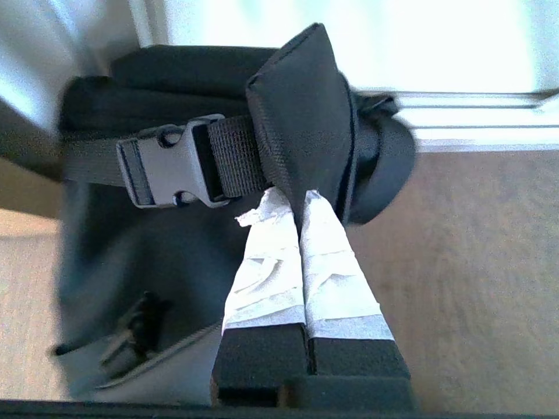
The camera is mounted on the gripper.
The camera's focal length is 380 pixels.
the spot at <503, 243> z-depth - 84.1 cm
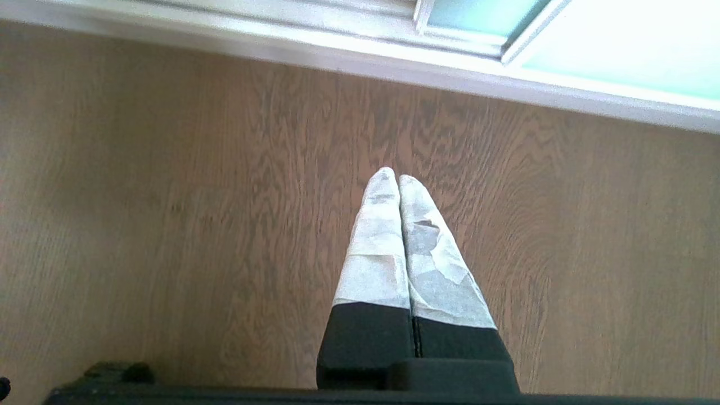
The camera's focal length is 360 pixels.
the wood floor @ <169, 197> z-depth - 57.2 cm
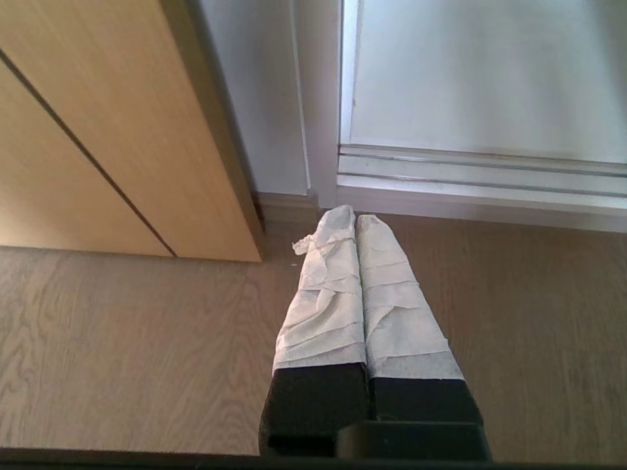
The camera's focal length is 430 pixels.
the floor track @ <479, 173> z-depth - 72.3 cm
